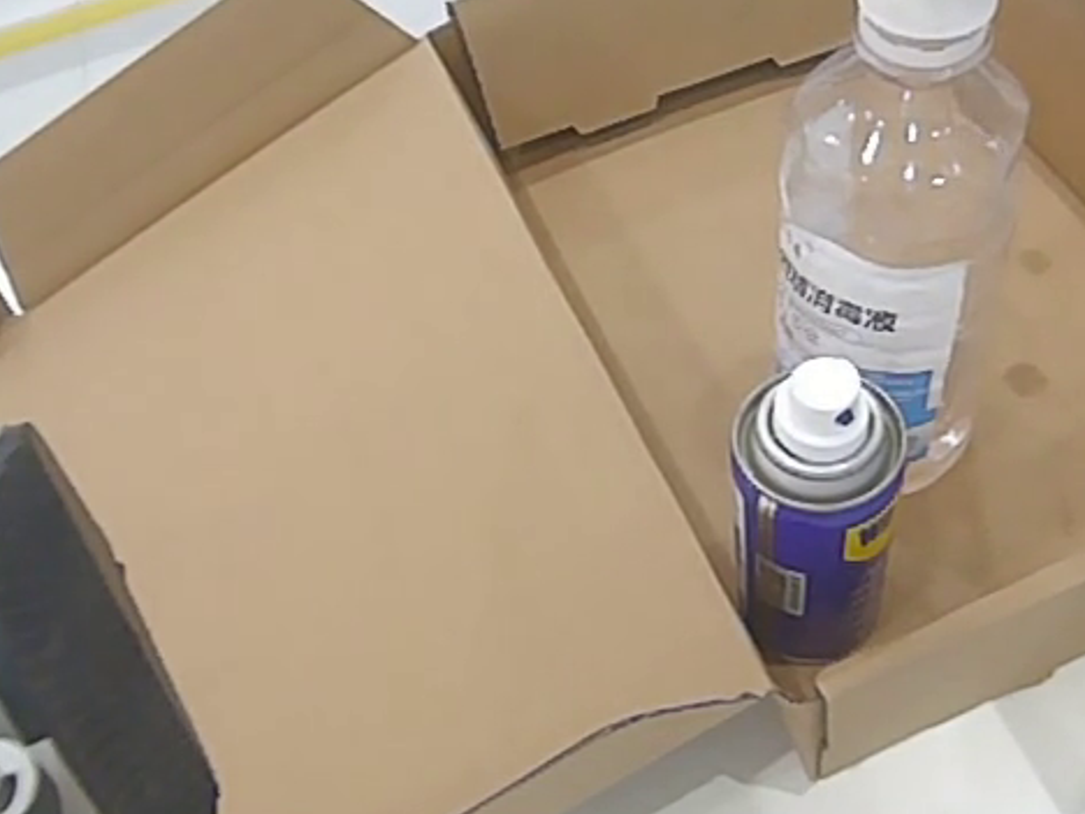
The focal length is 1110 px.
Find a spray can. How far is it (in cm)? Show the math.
Pixel: (817, 448)
Opposite edges: (738, 510), (893, 510)
Apparent size = 893 − 738 = 155 px
Actual size ≈ 3.8 cm
Distance from the camera = focal length × actual size / apparent size = 1110 × 3.8 / 155 = 27.2 cm
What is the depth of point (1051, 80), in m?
0.43
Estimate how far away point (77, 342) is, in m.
0.43
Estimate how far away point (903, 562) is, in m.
0.36
